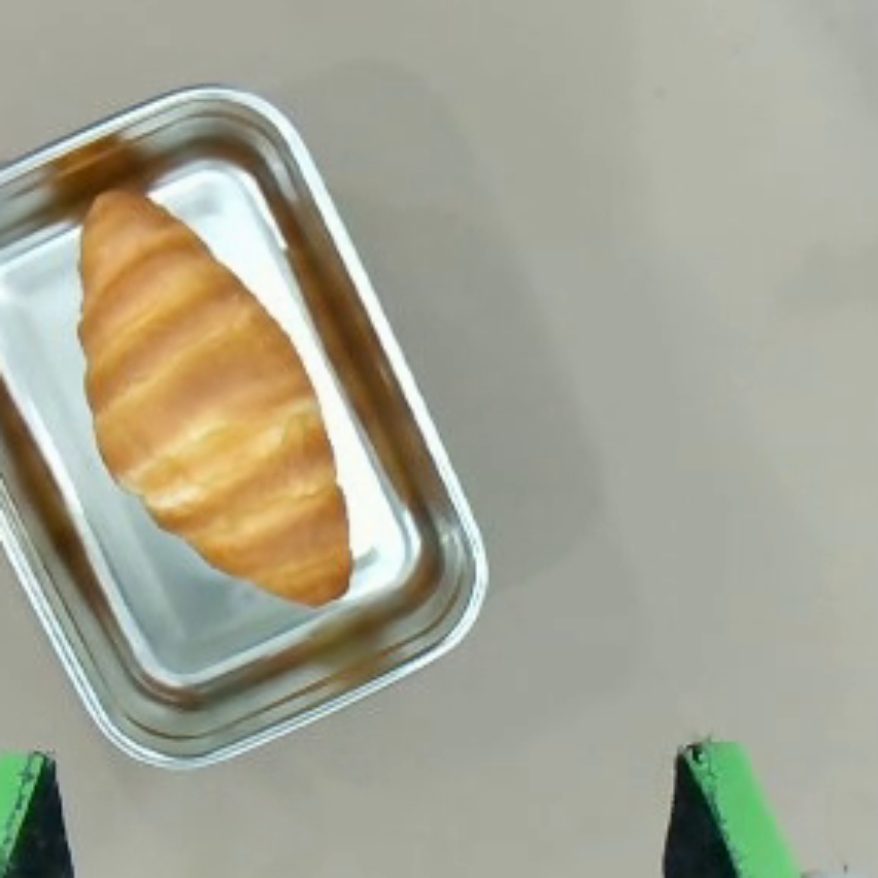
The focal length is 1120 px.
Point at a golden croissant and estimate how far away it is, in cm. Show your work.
Position in the image: (202, 400)
Opposite edges: (131, 194), (262, 587)
Size in pixels = √((262 − 131)² + (587 − 194)²) = 414 px
Physical size ≈ 13.1 cm
Distance from the camera = focal length × physical size / size in pixels = 1120 × 13.1 / 414 = 35.4 cm
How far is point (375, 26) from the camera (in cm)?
36.7
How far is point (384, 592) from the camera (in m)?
0.380
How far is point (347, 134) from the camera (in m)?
0.369
